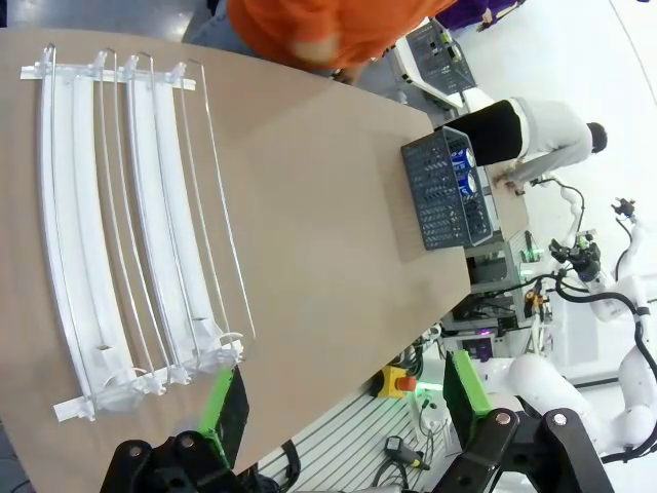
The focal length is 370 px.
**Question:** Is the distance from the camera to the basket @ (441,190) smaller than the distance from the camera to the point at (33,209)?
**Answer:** nope

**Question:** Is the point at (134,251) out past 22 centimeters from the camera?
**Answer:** yep

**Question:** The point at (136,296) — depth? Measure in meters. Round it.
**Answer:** The depth is 0.37 meters.

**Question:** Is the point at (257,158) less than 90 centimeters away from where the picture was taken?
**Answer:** yep

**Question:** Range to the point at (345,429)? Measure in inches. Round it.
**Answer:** Its depth is about 31 inches.

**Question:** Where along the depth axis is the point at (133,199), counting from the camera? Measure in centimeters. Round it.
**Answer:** The camera is 38 centimeters from the point at (133,199).

